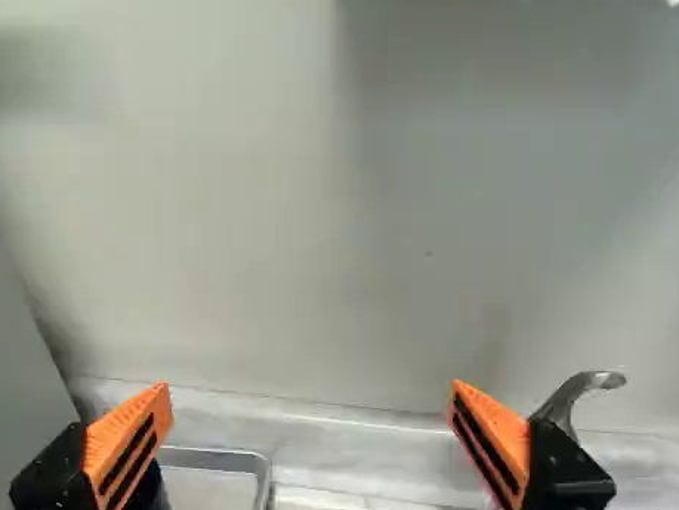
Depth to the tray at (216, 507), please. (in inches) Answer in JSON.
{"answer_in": 14.5}

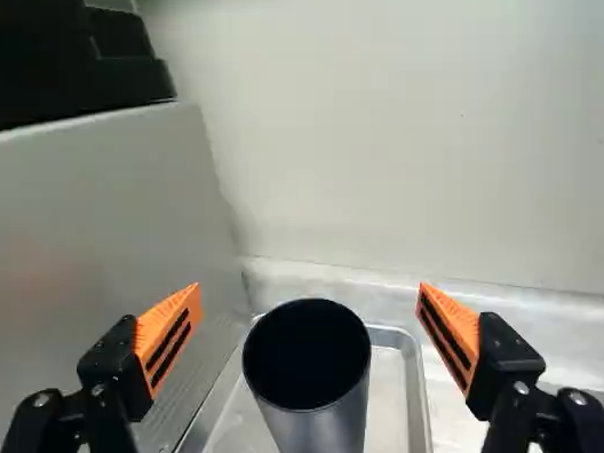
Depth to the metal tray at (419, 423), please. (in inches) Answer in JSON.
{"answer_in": 10.6}

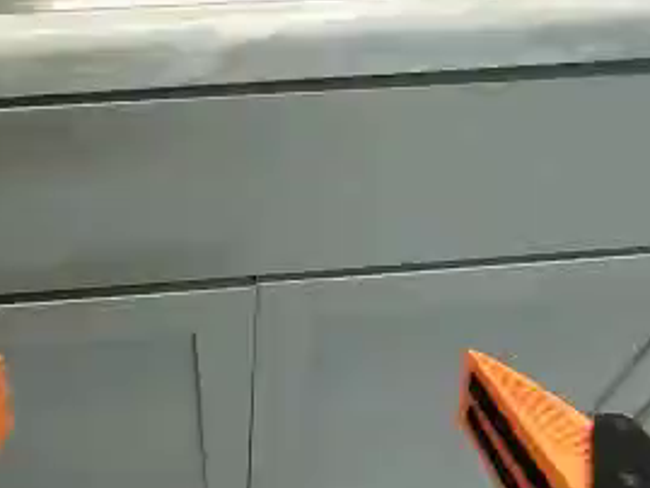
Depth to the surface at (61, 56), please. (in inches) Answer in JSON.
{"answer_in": 11.1}

